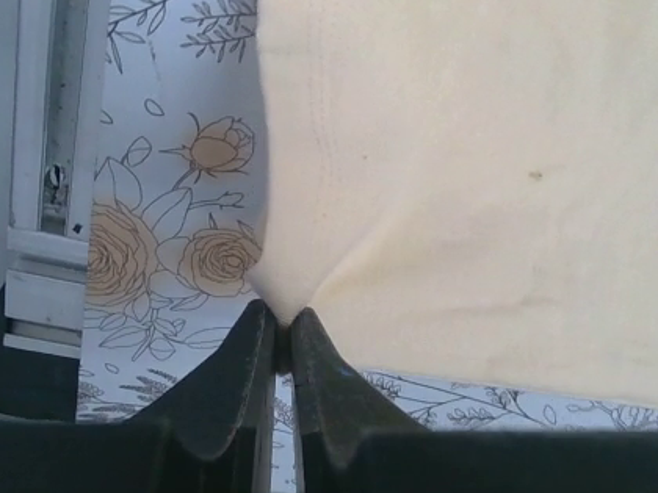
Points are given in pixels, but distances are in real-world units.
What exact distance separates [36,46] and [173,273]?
81 mm

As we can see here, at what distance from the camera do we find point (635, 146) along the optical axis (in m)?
0.18

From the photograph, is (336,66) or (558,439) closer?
(558,439)

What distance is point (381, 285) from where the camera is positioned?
0.19 meters

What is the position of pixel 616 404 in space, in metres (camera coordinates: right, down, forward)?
(0.105, 0.058, 0.230)

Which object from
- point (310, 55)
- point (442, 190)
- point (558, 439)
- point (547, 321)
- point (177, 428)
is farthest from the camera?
point (547, 321)

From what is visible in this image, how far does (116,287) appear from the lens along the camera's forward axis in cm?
19.9

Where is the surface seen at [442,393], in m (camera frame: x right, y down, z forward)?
(0.042, 0.055, 0.232)

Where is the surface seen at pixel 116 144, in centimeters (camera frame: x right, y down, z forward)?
(-6.2, -3.0, 17.5)

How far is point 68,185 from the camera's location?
0.659 ft

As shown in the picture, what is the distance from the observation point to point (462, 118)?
0.17 meters

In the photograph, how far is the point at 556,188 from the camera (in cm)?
18.7

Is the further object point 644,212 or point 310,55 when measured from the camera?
point 644,212

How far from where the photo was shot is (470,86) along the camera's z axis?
0.17 meters

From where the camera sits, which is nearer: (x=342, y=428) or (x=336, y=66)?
(x=342, y=428)

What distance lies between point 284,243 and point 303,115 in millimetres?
39

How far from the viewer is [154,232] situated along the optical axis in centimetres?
19.0

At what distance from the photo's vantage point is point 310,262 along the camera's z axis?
0.616 feet

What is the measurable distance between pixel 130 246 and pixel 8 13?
89 mm

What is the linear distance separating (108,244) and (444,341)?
114 mm

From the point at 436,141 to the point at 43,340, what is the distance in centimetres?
16.3

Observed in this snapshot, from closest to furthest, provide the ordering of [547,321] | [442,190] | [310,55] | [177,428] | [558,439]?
[558,439], [177,428], [310,55], [442,190], [547,321]

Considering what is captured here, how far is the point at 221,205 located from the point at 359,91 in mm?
54
